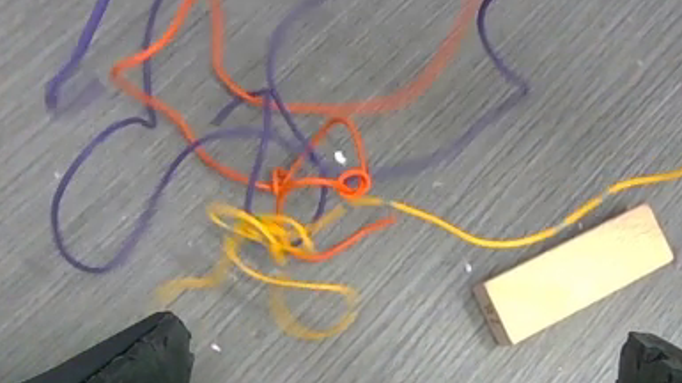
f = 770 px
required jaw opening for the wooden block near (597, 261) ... 2.5 cm
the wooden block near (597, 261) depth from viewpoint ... 28.5 cm
